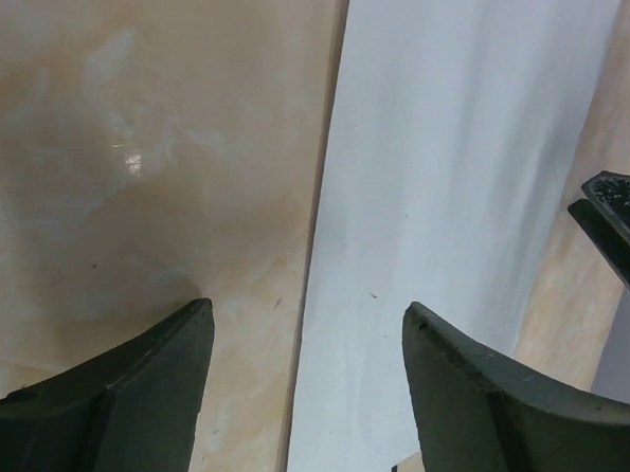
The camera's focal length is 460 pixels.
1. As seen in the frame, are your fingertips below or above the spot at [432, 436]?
above
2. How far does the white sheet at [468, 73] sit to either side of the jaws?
right: 0.074 meters
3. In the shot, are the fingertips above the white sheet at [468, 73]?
no
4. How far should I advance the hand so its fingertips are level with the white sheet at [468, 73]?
about 0.111 meters
